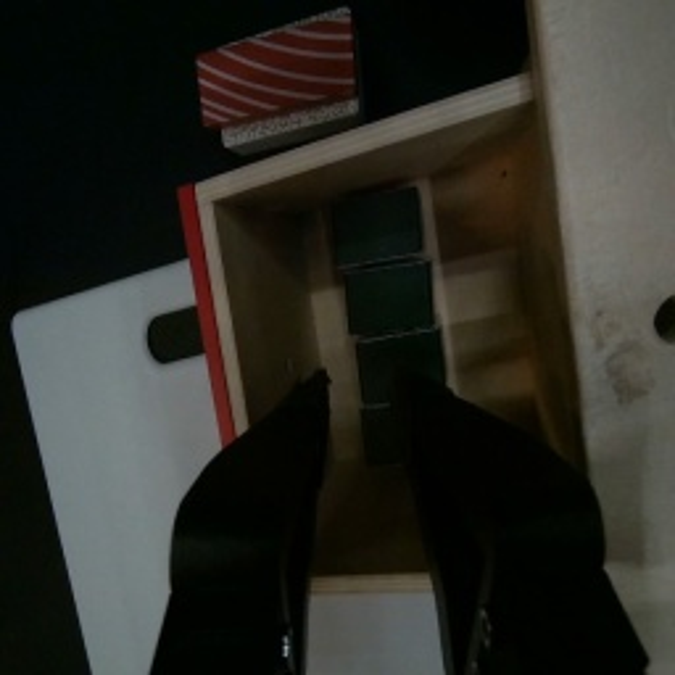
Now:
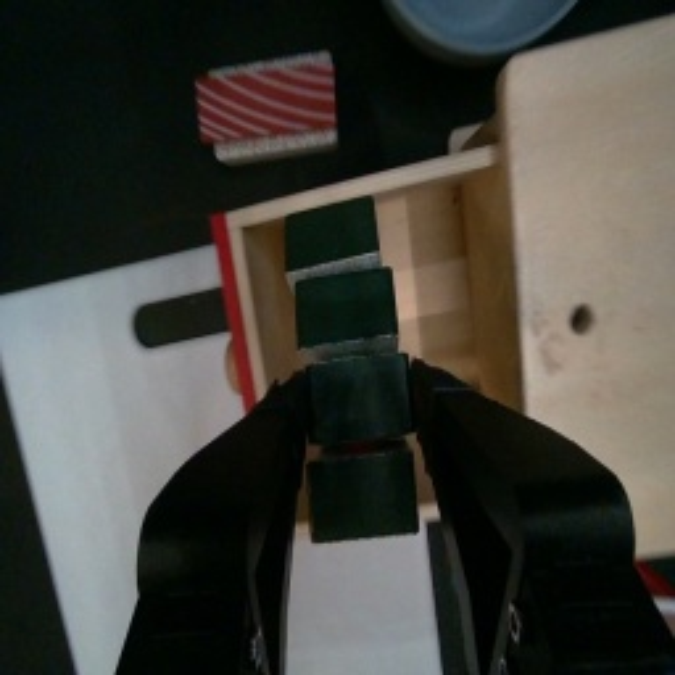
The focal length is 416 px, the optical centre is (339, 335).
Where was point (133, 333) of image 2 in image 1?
[146, 347]
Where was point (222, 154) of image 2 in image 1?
[230, 141]
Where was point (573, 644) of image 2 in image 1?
on the gripper
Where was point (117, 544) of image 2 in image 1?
[136, 573]
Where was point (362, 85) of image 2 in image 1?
[391, 45]
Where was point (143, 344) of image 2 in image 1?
[158, 358]
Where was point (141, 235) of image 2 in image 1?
[152, 239]
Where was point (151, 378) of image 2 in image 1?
[166, 395]
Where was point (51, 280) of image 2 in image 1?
[67, 292]
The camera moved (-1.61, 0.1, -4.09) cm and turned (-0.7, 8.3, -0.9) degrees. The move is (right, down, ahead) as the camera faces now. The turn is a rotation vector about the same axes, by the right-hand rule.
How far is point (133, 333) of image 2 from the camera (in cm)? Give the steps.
Match in image 1: (146, 347)
Lens distortion: small
Corrected for the turn = (146, 347) rotated by (0.7, -8.3, 0.9) degrees = (67, 339)
Shift in x = 67 − 133 = -66 px
Pixels from centre = 67 − 339 = -272 px
Depth = (focal length × move right − pixels from centre × move ahead) ÷ shift = (416 × (-1.61) − (-272) × (-4.09)) ÷ (-66) = (-669.76 − 1112.48) ÷ (-66) = -1782.24 ÷ (-66) = 27.0 cm
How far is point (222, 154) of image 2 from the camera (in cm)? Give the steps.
Match in image 1: (230, 141)
Lens distortion: small, but non-square pixels can throw off triangulation
Estimated depth ≈ 24.0 cm
